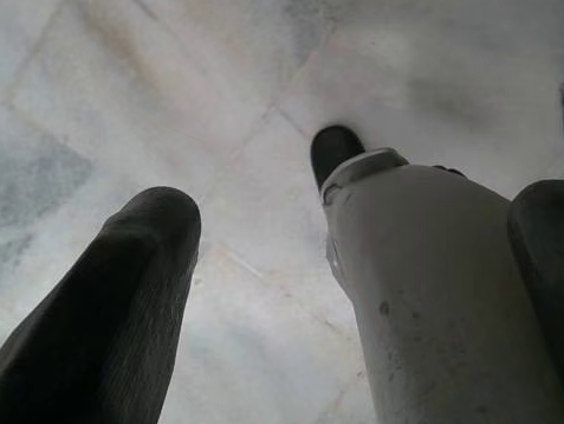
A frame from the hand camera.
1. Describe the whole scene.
The view looks down at a light stone floor with faint veins and joint lines. Dark, round-tipped fingers reach in from the lower left and the right edge, with a scuffed grey-white object between them. The lighting is dim and the picture is a little soft.
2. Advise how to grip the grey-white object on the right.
Close the fingers gently around its sides.
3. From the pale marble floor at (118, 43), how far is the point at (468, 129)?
Roughly 408 millimetres.
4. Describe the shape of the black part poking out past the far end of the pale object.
Rounded, like a blunt tab.
